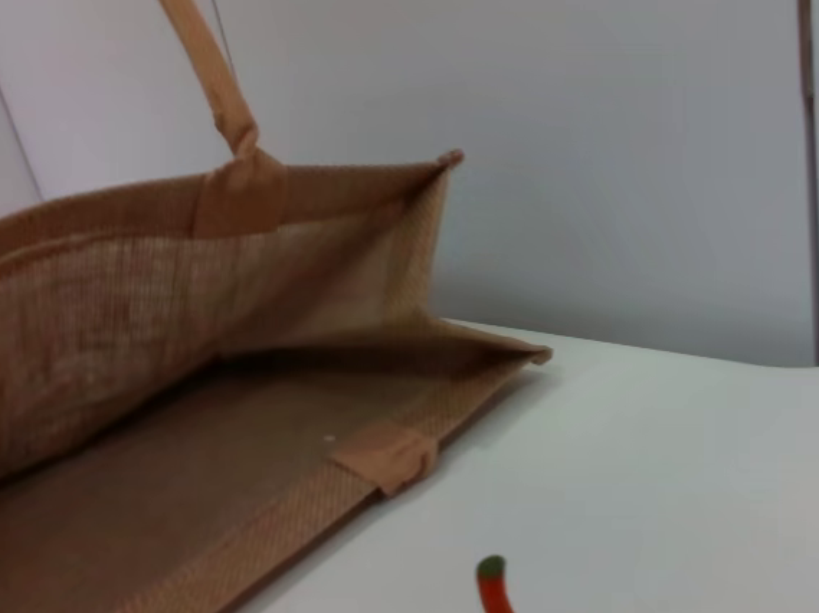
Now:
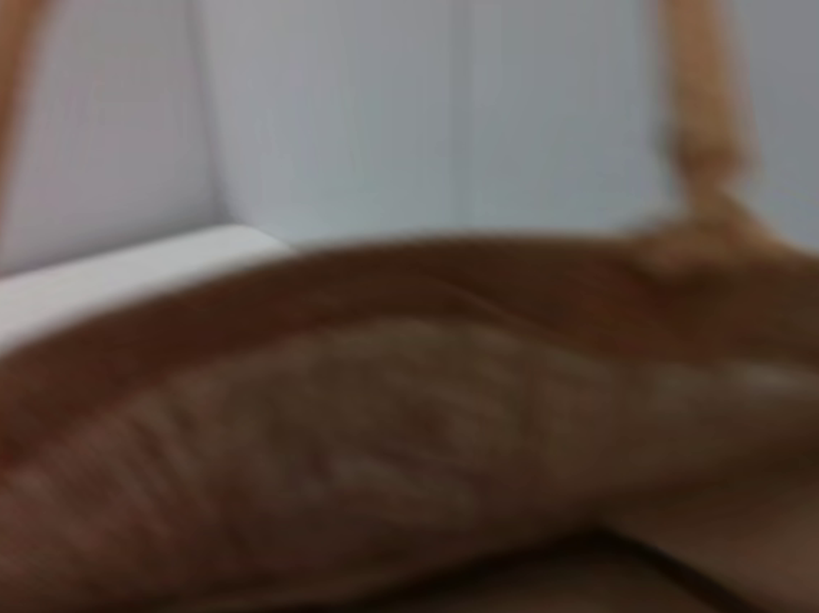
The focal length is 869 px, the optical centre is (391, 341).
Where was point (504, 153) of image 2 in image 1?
[279, 114]
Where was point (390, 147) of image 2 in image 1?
[190, 140]
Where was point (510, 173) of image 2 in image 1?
[288, 130]
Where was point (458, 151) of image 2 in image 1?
hidden
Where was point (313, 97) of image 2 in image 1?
[114, 115]
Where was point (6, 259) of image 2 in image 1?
out of view
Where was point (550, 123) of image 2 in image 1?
[306, 77]
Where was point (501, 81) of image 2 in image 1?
[262, 54]
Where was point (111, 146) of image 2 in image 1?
out of view
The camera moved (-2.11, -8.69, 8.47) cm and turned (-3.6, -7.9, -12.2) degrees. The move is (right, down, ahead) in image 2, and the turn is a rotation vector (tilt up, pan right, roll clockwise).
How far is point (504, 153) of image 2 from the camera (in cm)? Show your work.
Same point in image 1: (279, 114)
Lens distortion: small
Corrected for the turn = (279, 114) rotated by (3.6, 7.9, 12.2) degrees = (455, 50)
Shift in y = 50 - 153 = -103 px
Pixels from centre = 50 - 341 = -291 px
Depth = (focal length * move down - pixels from centre * move ahead) / shift = (869 * (-8.69) - (-291) * 8.47) / (-103) = (-7551.61 - (-2464.77)) / (-103) = -5086.84 / (-103) = 49.4 cm
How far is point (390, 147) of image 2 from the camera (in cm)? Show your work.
Same point in image 1: (190, 140)
Lens distortion: small
Corrected for the turn = (190, 140) rotated by (3.6, 7.9, 12.2) degrees = (362, 61)
Shift in y = 61 - 147 = -86 px
Pixels from centre = 61 - 341 = -280 px
Depth = (focal length * move down - pixels from centre * move ahead) / shift = (869 * (-8.69) - (-280) * 8.47) / (-86) = (-7551.61 - (-2371.6)) / (-86) = -5180.01 / (-86) = 60.2 cm
